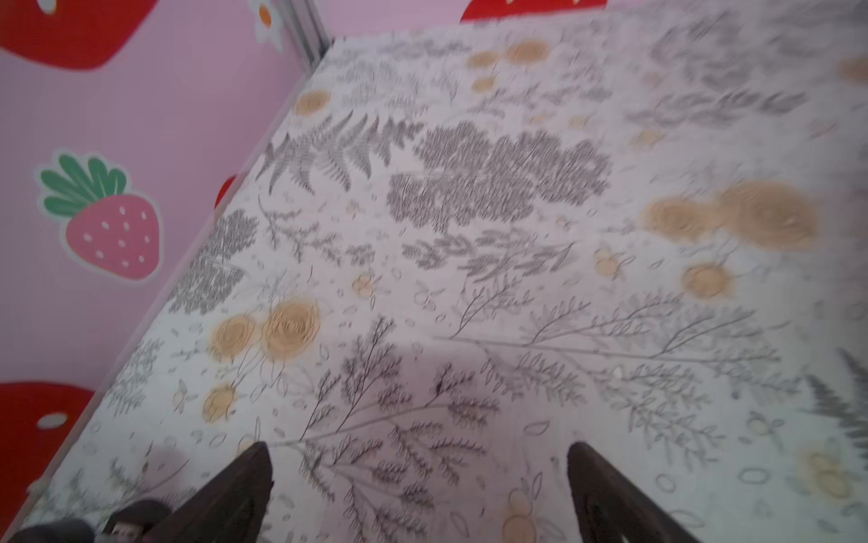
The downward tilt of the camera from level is 57°.
